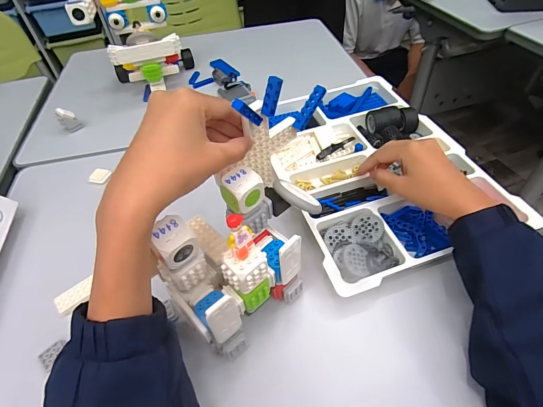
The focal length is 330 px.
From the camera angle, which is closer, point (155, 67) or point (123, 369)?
point (123, 369)

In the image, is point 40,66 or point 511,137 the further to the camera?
point 511,137

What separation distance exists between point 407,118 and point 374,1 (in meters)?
1.293

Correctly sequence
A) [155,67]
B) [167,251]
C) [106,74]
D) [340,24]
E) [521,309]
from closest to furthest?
[167,251]
[521,309]
[155,67]
[106,74]
[340,24]

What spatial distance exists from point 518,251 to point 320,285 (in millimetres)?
200

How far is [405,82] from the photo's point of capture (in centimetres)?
151.3

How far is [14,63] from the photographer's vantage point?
1.183m

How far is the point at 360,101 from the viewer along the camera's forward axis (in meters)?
0.601

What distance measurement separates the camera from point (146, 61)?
0.646m

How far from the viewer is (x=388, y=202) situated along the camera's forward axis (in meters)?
0.430

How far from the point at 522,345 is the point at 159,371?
29.1cm

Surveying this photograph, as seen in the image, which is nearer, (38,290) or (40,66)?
(38,290)

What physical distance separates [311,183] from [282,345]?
23.6 centimetres

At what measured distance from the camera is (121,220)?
206 mm

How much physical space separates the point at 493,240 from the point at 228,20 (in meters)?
1.269

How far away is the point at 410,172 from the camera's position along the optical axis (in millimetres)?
361

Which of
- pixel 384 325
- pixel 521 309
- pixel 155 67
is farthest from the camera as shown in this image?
pixel 155 67

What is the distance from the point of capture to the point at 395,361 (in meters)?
0.339

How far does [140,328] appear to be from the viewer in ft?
0.719

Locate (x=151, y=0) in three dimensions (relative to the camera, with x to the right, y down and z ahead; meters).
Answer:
(-0.238, -0.402, 0.657)

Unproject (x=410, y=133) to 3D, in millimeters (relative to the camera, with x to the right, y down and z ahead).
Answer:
(229, -116, 548)

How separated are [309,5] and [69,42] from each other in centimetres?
155.8

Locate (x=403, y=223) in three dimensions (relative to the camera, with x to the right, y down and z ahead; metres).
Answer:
(0.166, 0.026, 0.417)
